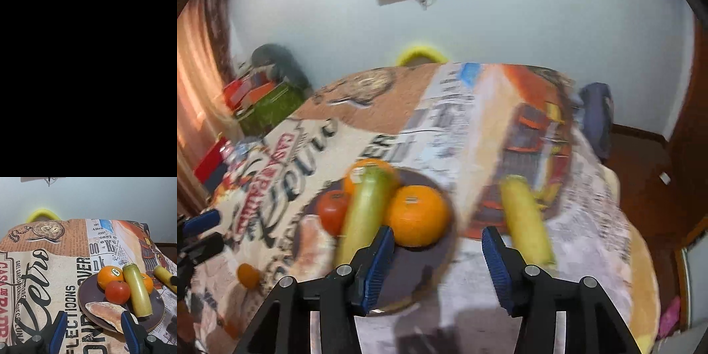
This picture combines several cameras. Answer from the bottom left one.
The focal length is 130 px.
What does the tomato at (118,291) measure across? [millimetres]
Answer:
Close to 49 millimetres.
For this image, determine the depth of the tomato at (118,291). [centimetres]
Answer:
I'd say 23.0 centimetres.
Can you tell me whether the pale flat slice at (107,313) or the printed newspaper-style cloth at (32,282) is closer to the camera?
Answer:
The pale flat slice is the nearer one.
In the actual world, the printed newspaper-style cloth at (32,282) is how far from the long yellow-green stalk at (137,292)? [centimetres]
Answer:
I'd say 22.8 centimetres.
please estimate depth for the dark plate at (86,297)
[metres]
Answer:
0.266 metres or so.
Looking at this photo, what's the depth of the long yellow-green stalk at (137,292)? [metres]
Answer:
Looks like 0.235 metres.
